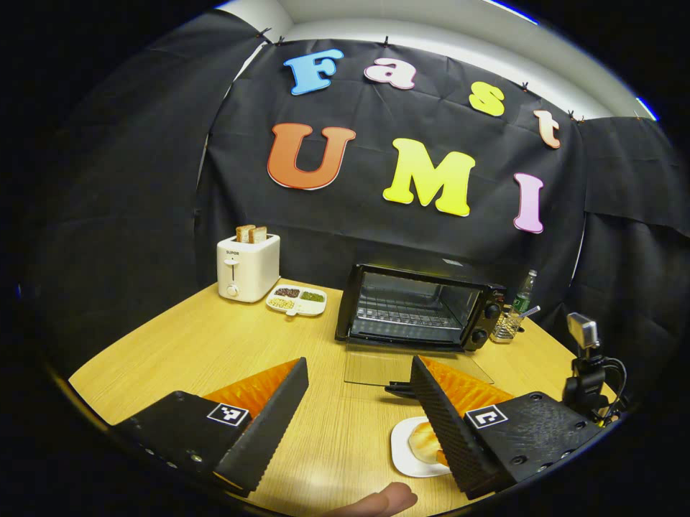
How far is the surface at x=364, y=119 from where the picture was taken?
roughly 70.8 centimetres
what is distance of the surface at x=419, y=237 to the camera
roughly 77.6 centimetres
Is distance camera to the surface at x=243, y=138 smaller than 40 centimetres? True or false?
false
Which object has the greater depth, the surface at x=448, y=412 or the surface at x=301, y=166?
the surface at x=301, y=166
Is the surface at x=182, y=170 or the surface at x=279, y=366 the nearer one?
the surface at x=279, y=366
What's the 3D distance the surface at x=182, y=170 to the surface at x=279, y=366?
roughly 79.3 centimetres
